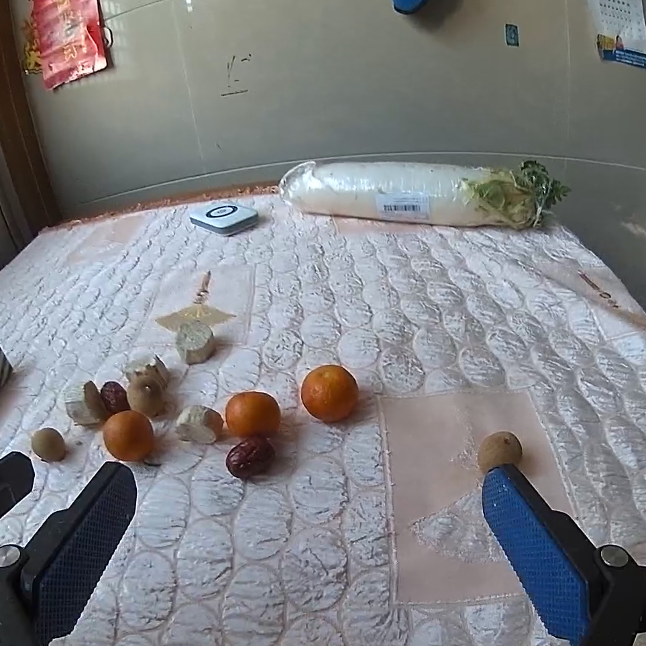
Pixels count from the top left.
Is the orange at (x=331, y=389) more than 7 centimeters in width? Reply YES or NO.

NO

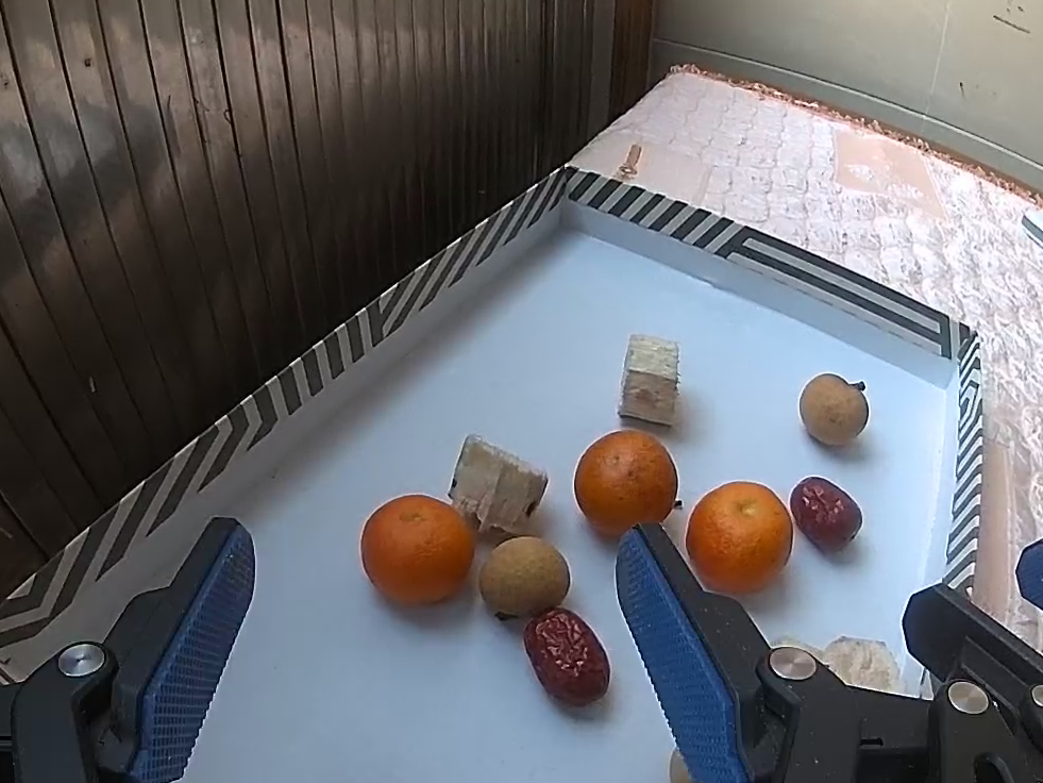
Is the pale sugarcane chunk at (x=497, y=488) more than 1.2 centimeters in width? Reply YES or NO.

YES

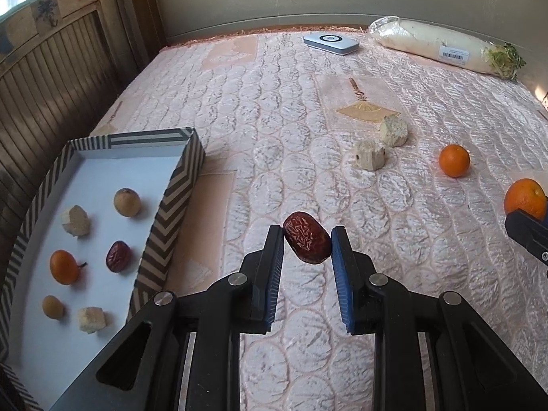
Is the wrinkled red date at (x=305, y=234) more than 3 centimeters in width? Reply YES or NO.

NO

